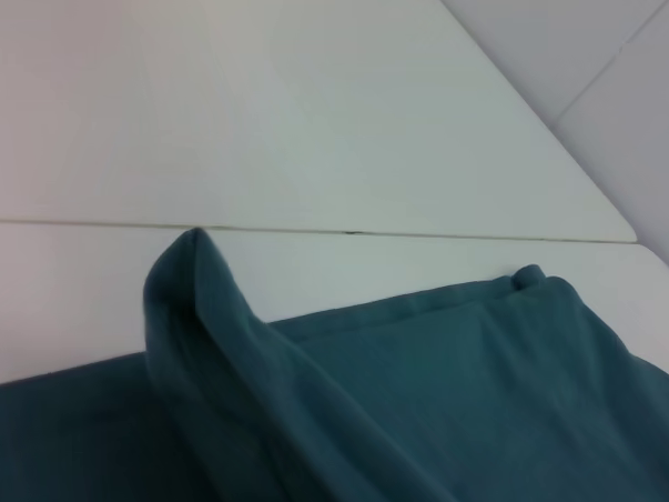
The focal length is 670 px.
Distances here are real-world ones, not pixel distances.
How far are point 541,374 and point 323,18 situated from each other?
0.437m

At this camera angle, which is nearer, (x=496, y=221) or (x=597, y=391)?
(x=597, y=391)

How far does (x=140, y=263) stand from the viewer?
345mm

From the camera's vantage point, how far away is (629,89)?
31.90 inches

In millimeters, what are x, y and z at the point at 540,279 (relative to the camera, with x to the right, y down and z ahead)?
(167, 23, 553)

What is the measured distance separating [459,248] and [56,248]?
0.317 m

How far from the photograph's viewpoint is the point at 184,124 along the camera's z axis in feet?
1.474

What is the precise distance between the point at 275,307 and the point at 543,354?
0.215 metres

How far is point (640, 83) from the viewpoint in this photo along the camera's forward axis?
801 millimetres

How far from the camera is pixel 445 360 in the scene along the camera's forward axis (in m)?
0.424

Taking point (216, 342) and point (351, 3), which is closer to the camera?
point (216, 342)

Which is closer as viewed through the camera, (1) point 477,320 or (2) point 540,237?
(1) point 477,320

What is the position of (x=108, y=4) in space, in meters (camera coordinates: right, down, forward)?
(-0.166, -0.180, 0.498)

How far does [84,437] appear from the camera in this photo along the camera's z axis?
0.871 ft

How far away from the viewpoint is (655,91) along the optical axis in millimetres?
789

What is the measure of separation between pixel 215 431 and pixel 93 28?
0.312m

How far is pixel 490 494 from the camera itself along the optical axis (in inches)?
14.40
